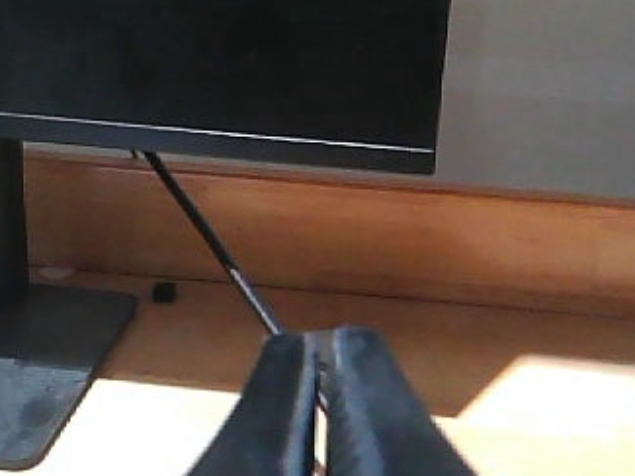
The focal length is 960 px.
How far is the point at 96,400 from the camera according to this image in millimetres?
541

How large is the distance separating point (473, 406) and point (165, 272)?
0.816 feet

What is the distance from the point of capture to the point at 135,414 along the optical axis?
52.7cm

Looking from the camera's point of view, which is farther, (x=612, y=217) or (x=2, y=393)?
(x=612, y=217)

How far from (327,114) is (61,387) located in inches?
8.67

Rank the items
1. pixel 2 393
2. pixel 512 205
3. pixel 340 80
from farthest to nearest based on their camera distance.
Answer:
pixel 512 205, pixel 2 393, pixel 340 80

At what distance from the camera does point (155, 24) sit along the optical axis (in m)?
0.457

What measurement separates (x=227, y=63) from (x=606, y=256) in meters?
0.323

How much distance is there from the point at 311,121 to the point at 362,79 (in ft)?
0.110

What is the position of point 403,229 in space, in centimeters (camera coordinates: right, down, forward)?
(5.9, -0.6, 65.9)

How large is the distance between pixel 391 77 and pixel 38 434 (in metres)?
0.256

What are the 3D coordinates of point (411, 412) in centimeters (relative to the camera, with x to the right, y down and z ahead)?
(0.9, 1.7, 9.6)

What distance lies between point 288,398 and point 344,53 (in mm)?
366

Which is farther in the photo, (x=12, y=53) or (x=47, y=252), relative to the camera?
(x=47, y=252)

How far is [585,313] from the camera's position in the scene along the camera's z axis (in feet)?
2.185

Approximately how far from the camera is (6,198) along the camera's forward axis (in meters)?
0.602

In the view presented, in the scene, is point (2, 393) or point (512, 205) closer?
point (2, 393)

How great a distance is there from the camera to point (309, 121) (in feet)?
1.526

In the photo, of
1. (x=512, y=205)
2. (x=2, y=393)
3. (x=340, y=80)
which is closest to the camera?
(x=340, y=80)

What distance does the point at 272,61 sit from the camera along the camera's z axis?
1.495ft

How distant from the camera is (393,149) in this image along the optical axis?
46.2 centimetres

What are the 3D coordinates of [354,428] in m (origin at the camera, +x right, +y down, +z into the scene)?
(0.004, 0.018, 0.094)

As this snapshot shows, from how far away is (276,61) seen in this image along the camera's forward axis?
1.494 ft
